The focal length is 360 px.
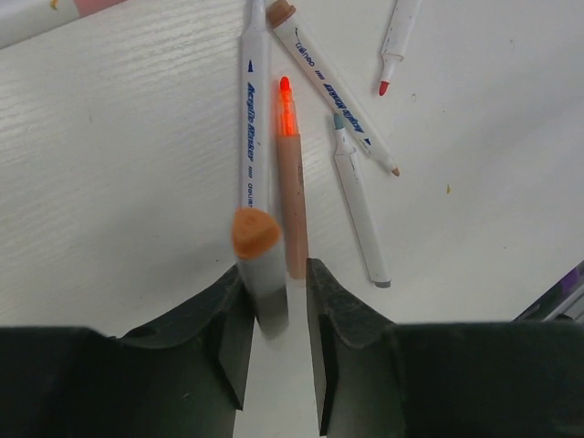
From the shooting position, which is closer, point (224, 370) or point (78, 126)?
point (224, 370)

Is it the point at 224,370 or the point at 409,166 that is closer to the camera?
the point at 224,370

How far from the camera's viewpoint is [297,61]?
0.164 meters

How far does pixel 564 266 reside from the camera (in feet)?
1.179

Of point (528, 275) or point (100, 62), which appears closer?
point (100, 62)

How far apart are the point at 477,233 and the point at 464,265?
0.087 feet

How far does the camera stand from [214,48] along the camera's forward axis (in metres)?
0.148

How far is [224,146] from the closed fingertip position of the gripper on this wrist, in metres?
0.059

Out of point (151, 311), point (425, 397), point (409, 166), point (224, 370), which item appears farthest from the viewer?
point (409, 166)

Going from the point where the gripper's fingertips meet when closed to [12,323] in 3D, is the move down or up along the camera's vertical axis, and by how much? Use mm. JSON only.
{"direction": "down", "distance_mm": 23}

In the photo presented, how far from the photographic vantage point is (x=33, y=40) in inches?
4.72

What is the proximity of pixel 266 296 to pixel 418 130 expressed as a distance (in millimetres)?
146

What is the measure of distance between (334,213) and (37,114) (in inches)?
5.53

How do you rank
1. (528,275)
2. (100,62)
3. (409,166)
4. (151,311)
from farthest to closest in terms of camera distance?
(528,275)
(409,166)
(151,311)
(100,62)

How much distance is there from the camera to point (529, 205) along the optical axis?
0.296 m

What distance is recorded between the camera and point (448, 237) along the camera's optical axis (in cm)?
25.6

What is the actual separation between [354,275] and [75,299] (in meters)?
0.149

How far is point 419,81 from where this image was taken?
20.4 cm

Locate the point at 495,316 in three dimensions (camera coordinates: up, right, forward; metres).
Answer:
(-0.083, 0.181, 0.320)

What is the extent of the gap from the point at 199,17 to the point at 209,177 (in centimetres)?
6.5

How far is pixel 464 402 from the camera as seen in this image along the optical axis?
0.030 meters

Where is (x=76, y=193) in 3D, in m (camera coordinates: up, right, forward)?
(0.012, -0.086, 0.139)

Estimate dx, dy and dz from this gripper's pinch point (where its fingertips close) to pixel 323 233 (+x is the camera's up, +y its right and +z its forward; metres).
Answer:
(0.011, 0.022, 0.052)

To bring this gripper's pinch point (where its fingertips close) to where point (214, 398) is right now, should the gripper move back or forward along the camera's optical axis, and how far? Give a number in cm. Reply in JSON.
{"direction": "back", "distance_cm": 7.2}

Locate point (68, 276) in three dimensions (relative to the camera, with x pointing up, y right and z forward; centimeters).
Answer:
(-2.2, -9.3, 14.6)

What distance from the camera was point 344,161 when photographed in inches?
7.37

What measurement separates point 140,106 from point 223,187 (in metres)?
0.048
